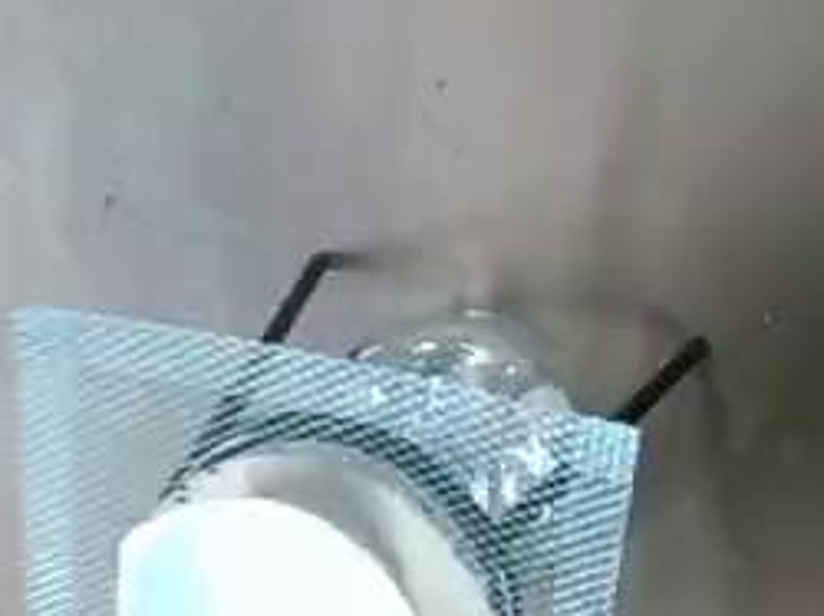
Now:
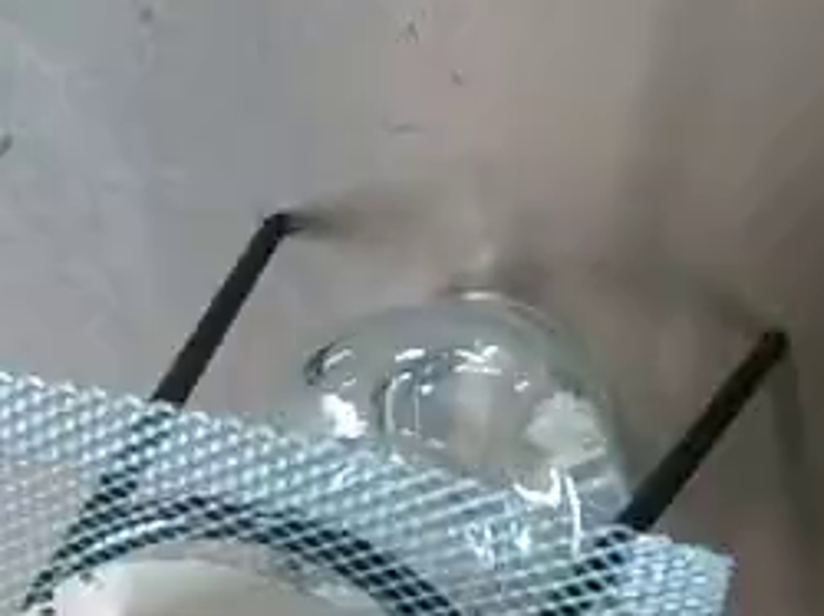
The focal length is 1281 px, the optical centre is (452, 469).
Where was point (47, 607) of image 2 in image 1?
[181, 495]
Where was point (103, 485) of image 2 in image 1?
[227, 403]
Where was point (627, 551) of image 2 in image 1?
[577, 429]
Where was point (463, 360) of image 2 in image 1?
[466, 352]
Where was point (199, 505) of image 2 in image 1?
[293, 415]
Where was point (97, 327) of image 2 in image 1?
hidden
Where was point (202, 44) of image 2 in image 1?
[269, 123]
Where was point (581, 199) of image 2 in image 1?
[553, 240]
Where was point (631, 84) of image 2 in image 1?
[590, 154]
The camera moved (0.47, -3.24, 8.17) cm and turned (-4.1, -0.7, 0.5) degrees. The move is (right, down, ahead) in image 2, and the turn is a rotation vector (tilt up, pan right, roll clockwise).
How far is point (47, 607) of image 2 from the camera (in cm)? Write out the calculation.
Match in image 1: (181, 495)
Lens distortion: small
Without the rotation = (181, 495) rotated by (4.1, 0.7, -0.5) degrees = (197, 406)
Parallax in y = 406 - 607 = -201 px
Pixels from centre = 406 - 469 = -63 px
Depth = (focal length * move down - pixels from centre * move ahead) / parallax = (1281 * (-3.24) - (-63) * 8.17) / (-201) = (-4150.44 - (-514.71)) / (-201) = -3635.73 / (-201) = 18.1 cm
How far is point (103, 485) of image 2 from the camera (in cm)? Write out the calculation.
Match in image 1: (227, 403)
Lens distortion: small
Without the rotation = (227, 403) rotated by (4.1, 0.7, -0.5) degrees = (241, 313)
Parallax in y = 313 - 485 = -172 px
Pixels from centre = 313 - 469 = -156 px
Depth = (focal length * move down - pixels from centre * move ahead) / parallax = (1281 * (-3.24) - (-156) * 8.17) / (-172) = (-4150.44 - (-1274.52)) / (-172) = -2875.92 / (-172) = 16.7 cm
